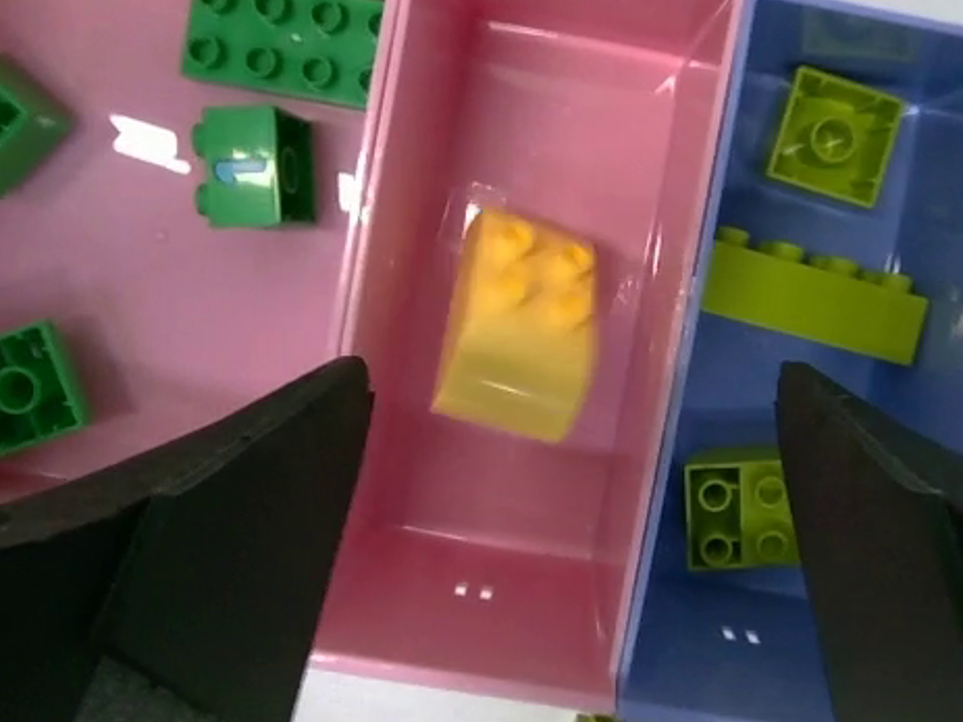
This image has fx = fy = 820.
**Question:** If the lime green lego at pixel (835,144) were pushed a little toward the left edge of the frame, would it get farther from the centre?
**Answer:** no

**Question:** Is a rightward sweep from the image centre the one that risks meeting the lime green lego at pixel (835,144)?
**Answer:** yes

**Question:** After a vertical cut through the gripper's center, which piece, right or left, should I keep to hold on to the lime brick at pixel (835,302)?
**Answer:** right

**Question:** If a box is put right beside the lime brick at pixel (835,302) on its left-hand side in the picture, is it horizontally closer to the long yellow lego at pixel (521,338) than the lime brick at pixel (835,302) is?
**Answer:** yes

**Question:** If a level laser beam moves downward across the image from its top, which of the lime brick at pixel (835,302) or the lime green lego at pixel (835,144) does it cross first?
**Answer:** the lime green lego

